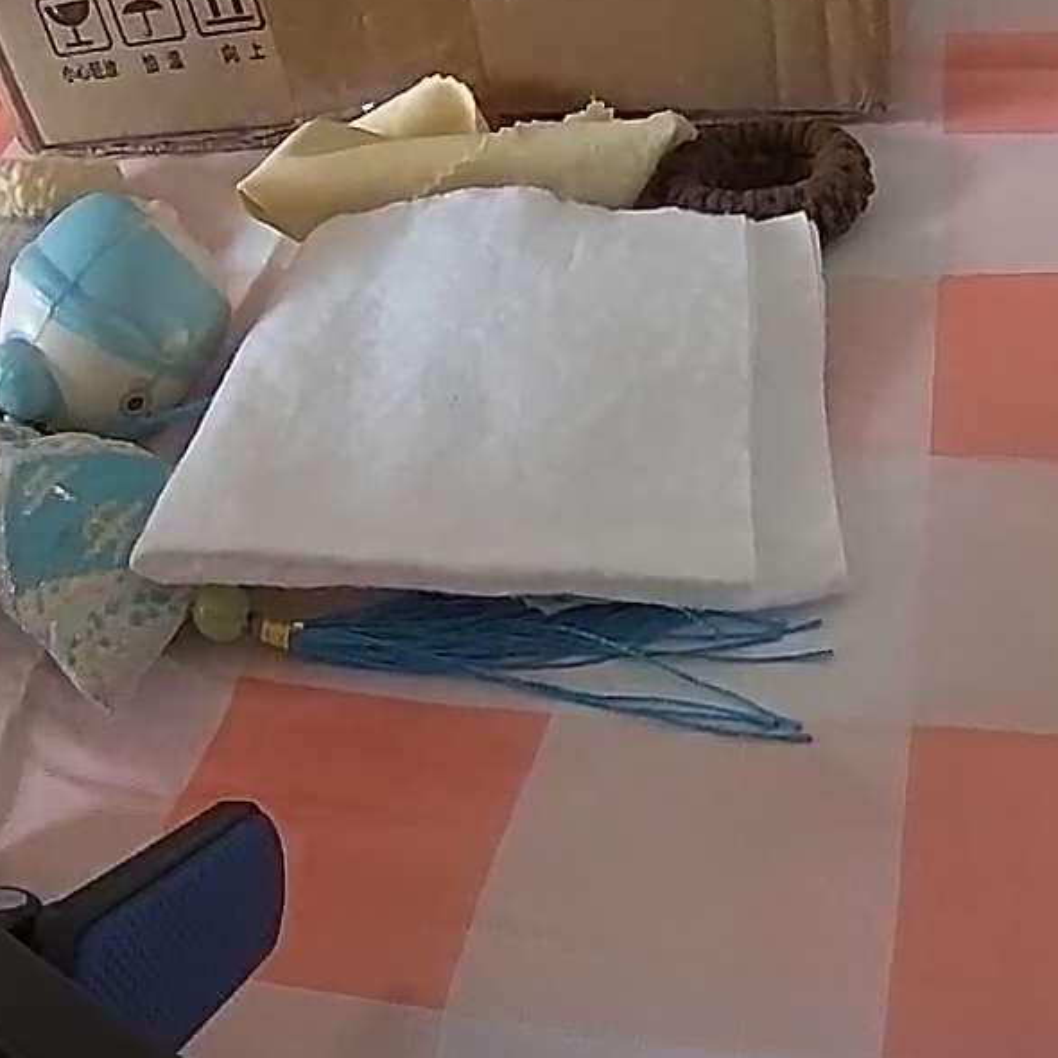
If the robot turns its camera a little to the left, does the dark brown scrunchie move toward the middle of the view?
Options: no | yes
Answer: no
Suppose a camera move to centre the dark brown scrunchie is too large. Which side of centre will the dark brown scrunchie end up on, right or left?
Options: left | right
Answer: left
